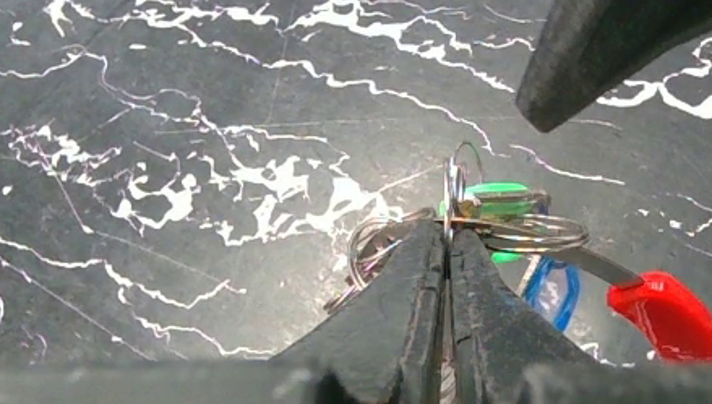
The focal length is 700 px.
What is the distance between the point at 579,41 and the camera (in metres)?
0.107

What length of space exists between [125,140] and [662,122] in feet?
0.880

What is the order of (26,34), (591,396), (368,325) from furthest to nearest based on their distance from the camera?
(26,34), (368,325), (591,396)

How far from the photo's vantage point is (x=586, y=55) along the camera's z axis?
10.9 cm

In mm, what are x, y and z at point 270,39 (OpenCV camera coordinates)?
(-46, -89, 388)

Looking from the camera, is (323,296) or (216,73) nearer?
(323,296)

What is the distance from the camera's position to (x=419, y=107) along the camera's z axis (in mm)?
336

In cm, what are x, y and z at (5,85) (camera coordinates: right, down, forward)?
(-20.0, -6.8, 43.2)

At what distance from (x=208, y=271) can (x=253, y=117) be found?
83 millimetres

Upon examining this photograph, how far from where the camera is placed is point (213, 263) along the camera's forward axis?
1.079 feet

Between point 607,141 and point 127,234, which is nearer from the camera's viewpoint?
point 607,141

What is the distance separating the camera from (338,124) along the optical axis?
346 millimetres

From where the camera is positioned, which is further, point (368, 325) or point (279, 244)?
point (279, 244)

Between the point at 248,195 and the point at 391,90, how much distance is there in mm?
85

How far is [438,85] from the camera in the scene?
0.339m

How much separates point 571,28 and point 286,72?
0.914 ft

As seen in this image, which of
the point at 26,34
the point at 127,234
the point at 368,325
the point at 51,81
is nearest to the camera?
the point at 368,325

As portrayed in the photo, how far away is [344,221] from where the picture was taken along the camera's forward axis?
319mm

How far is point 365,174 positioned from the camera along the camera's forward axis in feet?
1.074

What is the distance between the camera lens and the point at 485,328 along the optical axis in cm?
8.7

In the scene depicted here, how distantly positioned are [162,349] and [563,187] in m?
0.184

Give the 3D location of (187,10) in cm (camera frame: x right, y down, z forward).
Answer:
(-9.7, -11.2, 41.9)

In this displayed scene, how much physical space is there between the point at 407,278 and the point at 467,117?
8.97 inches
